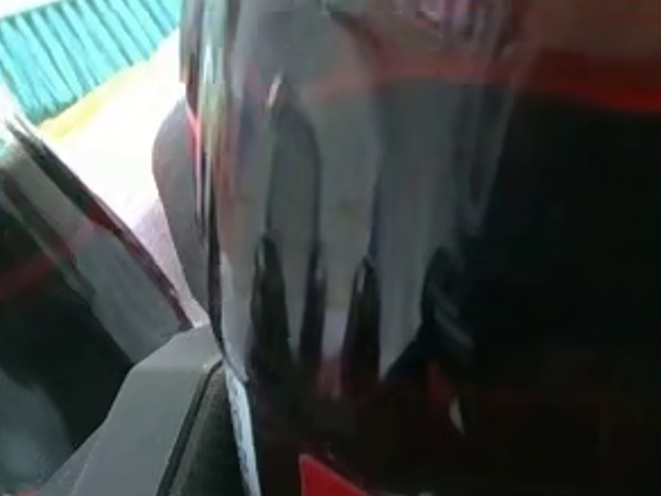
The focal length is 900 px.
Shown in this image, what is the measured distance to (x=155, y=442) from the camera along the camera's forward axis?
0.234 feet

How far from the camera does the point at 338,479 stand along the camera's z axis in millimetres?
60

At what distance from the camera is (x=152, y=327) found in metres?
0.158

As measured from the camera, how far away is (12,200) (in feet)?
0.444

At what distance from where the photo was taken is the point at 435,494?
5.6 cm

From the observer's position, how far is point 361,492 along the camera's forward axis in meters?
0.059

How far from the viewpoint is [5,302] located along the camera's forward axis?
13.7 cm

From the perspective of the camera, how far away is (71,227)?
14.5 cm

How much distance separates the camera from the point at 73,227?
0.145 metres
